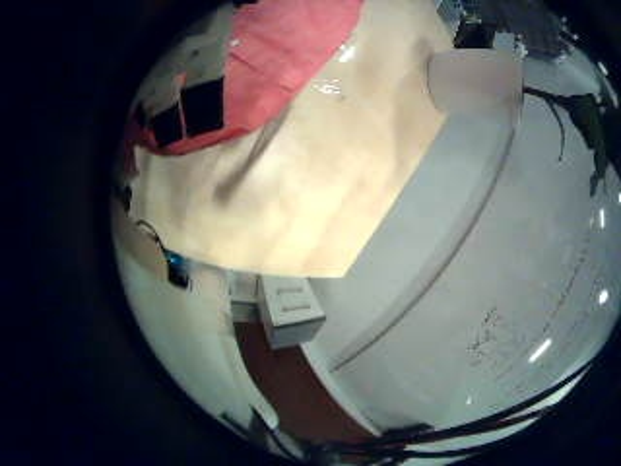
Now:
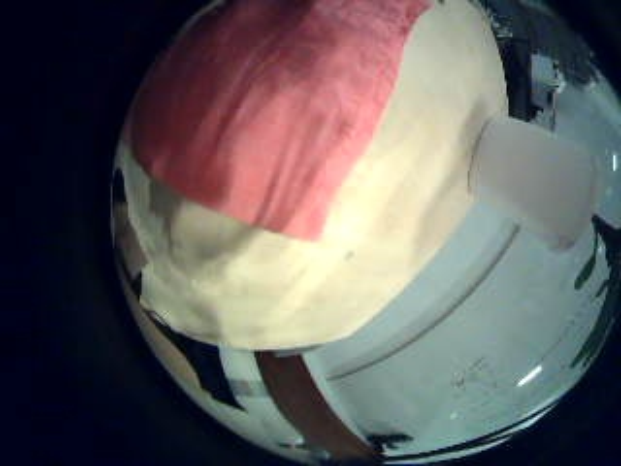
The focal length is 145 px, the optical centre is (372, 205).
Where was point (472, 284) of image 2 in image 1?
[466, 231]
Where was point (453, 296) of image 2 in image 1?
[448, 246]
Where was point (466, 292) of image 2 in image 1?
[461, 240]
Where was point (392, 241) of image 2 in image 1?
[375, 108]
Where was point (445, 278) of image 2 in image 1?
[438, 230]
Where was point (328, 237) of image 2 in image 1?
[332, 76]
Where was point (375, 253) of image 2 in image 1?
[362, 112]
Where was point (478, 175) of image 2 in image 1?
[434, 82]
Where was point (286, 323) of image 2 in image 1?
[276, 188]
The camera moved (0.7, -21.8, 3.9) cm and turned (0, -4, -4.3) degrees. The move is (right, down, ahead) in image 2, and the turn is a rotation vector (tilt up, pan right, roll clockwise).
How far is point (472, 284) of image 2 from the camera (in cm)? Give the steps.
Same point in image 1: (466, 231)
Lens distortion: too large to triangulate
Depth ~ 56.4 cm
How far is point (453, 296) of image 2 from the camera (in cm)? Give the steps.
Same point in image 1: (448, 246)
Lens distortion: too large to triangulate
Depth ~ 59.8 cm
